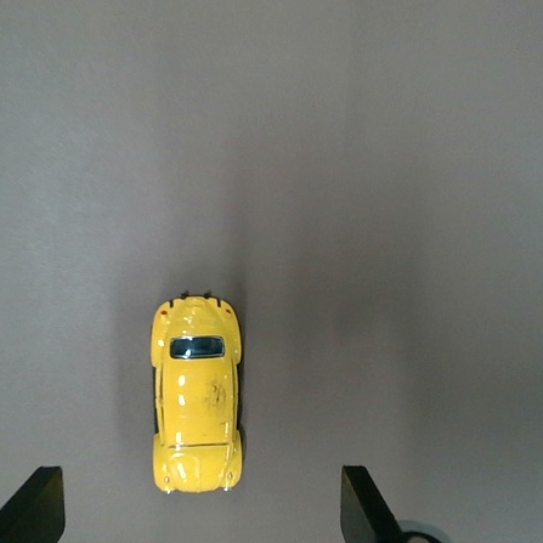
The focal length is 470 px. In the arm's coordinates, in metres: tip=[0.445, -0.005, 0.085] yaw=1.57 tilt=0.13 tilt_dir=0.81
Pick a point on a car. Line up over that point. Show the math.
Car: pixel (196, 394)
Spot straight below the gripper: (199, 405)
Gap right in the image ≈ -0.001 m
Gap up in the image ≈ 0.005 m
Image right, in the arm's axes = (cos(yaw), sin(yaw)) = (cos(1.57), sin(1.57)) = (0.001, 1.000)
Image up, in the arm's axes = (-sin(yaw), cos(yaw)) = (-1.000, 0.001)
Move = gap right · image right + gap up · image up = -0.001 · (0.001, 1.000) + 0.005 · (-1.000, 0.001) = (-0.005, -0.001) m
Goal = tip + move = (0.445, -0.005) + (-0.005, -0.001) = (0.440, -0.006) m
Length of the move = √((-0.005)² + (-0.001)²) = 0.005 m
Lined up already (within 0.02 m)? 0.005 < 0.02, so yes
